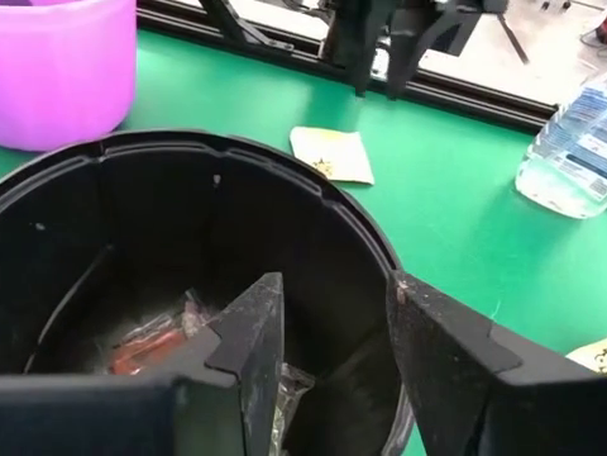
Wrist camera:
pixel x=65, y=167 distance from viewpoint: 0.17 metres.
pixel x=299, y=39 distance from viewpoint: 0.55 metres.
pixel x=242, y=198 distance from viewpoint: 0.21 metres.
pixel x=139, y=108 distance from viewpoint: 0.41 metres.
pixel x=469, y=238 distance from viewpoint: 0.40 metres.
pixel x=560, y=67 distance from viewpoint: 3.05 metres.
